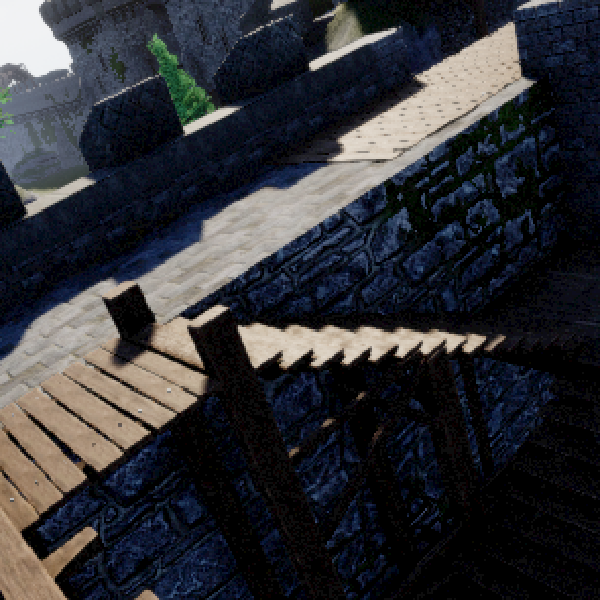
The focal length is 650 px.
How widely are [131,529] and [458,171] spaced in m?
6.65

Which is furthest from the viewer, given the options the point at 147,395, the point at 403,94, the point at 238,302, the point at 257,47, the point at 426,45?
the point at 426,45

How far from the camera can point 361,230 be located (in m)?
8.70

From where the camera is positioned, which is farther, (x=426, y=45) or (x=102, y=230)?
(x=426, y=45)

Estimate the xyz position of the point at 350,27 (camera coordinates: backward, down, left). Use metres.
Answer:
(-26.02, -10.26, -1.77)

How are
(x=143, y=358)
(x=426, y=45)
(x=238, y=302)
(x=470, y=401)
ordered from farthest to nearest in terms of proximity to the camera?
(x=426, y=45), (x=470, y=401), (x=238, y=302), (x=143, y=358)

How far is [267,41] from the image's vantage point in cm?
1184

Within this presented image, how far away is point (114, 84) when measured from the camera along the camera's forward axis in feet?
201

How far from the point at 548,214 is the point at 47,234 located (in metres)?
8.11

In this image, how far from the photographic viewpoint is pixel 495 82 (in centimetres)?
1142

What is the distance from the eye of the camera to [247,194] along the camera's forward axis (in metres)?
10.6

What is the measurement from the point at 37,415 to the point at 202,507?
9.09 ft

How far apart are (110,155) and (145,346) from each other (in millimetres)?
5118

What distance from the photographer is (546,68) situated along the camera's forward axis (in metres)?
10.9

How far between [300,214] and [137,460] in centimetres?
385

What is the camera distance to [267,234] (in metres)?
8.53

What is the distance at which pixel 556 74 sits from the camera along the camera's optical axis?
10.8 meters

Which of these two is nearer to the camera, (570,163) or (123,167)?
(123,167)

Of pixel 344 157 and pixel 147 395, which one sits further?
pixel 344 157

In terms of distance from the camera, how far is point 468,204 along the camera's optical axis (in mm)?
10062

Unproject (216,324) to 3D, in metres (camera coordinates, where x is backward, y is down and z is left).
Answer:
(-5.21, 0.21, 0.69)

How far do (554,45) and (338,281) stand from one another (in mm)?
5280

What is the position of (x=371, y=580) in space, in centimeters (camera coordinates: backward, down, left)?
(-1000, 441, -108)
